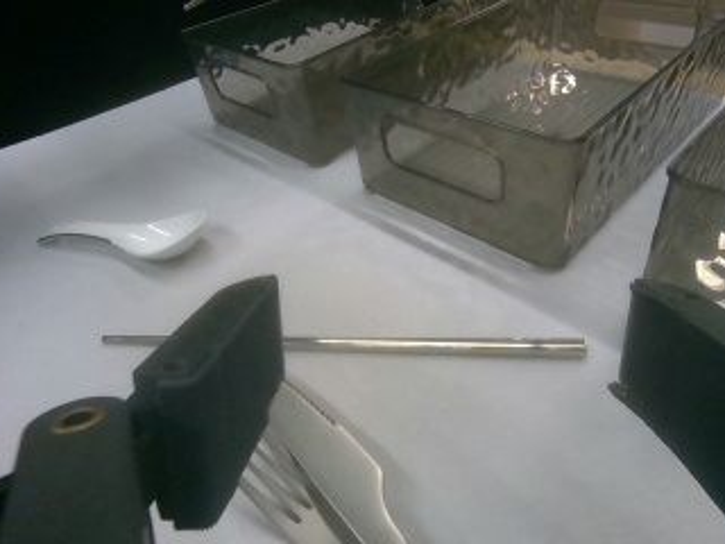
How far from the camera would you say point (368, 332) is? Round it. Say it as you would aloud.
Twenty-four centimetres.

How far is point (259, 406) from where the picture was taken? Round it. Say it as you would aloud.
Nine centimetres.

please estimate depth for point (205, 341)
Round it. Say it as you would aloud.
Seven centimetres.

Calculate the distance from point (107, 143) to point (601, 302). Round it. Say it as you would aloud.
Forty-two centimetres.

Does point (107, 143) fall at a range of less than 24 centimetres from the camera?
No.

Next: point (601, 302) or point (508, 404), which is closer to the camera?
Point (508, 404).

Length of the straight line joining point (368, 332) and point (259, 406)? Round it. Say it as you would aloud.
Sixteen centimetres.

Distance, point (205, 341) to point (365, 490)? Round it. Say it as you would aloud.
Twelve centimetres.

